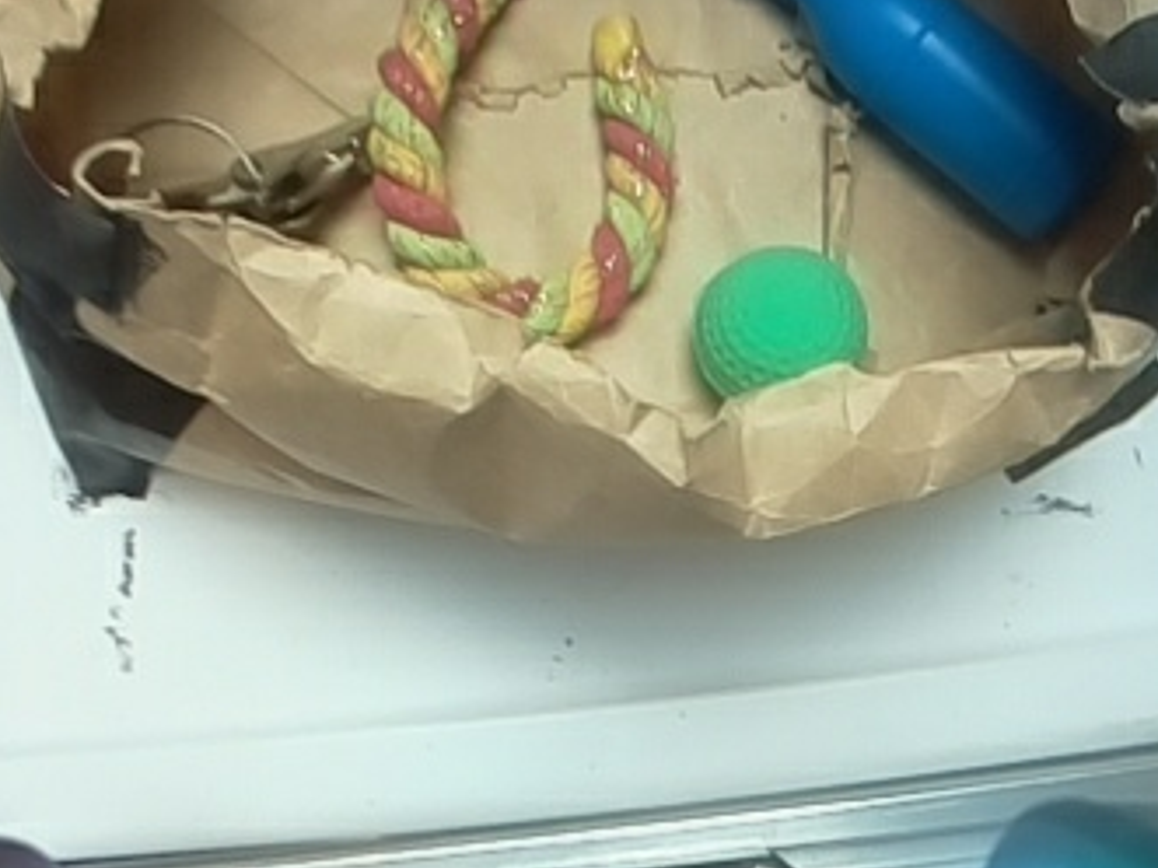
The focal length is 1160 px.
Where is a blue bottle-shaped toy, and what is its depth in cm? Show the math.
Location: (921, 64)
Edge pixels: (871, 115), (959, 1)
Size in the image = sqrt((959 - 871)**2 + (115 - 1)**2) = 144 px
Physical size ~ 3.3 cm
Distance = focal length * physical size / size in the image = 1160 * 3.3 / 144 = 26.6 cm
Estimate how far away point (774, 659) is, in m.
0.29
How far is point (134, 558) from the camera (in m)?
0.29
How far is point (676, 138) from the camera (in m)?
0.30
